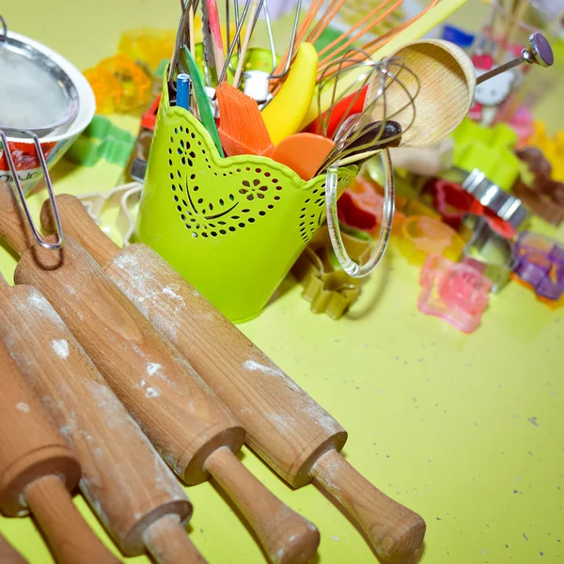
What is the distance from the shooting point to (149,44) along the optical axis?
2.34 feet

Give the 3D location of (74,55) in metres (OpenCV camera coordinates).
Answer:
(-0.21, -0.23, 0.67)

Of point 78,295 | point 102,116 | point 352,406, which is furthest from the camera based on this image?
point 102,116

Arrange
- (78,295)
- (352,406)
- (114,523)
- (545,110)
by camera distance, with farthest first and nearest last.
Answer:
(545,110), (352,406), (78,295), (114,523)

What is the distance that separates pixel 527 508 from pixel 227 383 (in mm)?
237

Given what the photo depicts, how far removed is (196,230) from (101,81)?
25 cm

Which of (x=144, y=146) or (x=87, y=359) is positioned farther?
(x=144, y=146)

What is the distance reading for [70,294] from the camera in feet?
1.31

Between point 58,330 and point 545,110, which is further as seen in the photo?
point 545,110

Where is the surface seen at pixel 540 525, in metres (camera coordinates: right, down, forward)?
(0.18, 0.17, 0.46)

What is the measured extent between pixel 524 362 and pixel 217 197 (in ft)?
1.05

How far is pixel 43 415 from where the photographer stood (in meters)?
0.33

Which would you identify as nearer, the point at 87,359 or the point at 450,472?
the point at 87,359

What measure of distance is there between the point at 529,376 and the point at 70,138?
0.42m

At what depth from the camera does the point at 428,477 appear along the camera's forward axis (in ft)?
1.51

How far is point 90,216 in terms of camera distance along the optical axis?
489mm

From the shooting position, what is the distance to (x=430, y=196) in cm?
69

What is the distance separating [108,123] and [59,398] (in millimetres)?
312

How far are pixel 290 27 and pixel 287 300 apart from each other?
0.47 m

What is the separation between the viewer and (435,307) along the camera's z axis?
1.94 ft

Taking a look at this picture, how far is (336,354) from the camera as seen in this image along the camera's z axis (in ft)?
1.70

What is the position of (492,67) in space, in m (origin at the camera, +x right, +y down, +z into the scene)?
(0.25, -0.26, 0.81)

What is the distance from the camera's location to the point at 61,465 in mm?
324
